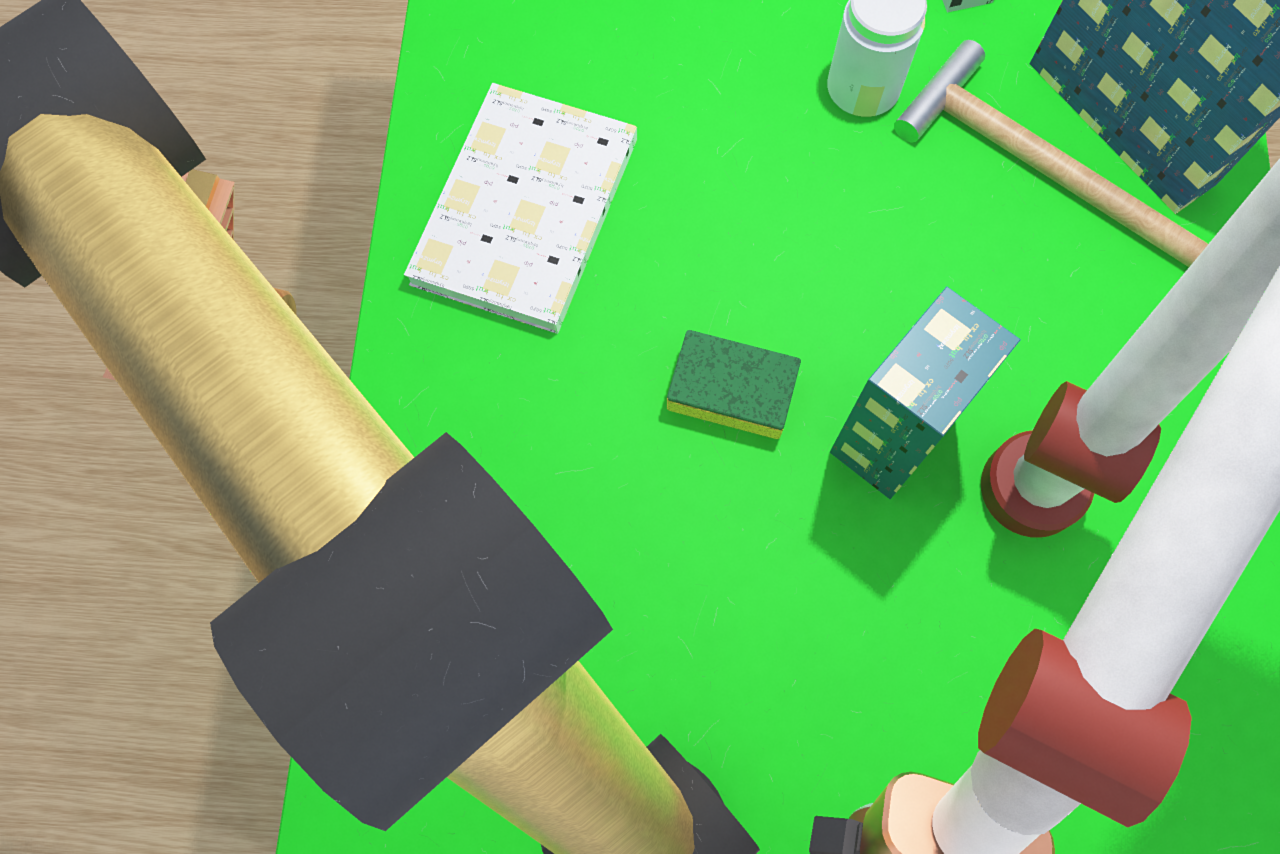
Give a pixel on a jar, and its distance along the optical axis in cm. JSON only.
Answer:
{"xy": [874, 54], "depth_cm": 93.7}

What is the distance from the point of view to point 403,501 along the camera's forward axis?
348 mm

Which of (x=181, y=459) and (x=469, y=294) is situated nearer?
(x=181, y=459)

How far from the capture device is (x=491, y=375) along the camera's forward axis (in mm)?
954

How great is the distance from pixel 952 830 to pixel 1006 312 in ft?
1.71

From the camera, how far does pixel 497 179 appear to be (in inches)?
38.92

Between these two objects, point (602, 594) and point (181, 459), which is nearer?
point (181, 459)

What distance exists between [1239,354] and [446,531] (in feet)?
1.16

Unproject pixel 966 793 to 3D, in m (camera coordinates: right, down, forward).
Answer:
(0.168, 0.188, 0.565)

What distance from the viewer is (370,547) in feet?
1.12

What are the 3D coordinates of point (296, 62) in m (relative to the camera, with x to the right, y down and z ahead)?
(-0.596, -0.632, 1.907)

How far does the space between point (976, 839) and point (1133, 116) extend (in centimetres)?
68.2

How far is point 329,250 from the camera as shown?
1.79 meters

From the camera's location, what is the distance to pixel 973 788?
55.4 cm

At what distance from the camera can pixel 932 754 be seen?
85.3 cm

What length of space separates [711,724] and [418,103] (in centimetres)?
62.7

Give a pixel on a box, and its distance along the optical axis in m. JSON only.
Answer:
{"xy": [921, 391], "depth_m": 0.757}

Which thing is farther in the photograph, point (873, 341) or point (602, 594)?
point (873, 341)

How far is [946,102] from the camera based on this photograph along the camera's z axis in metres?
1.01
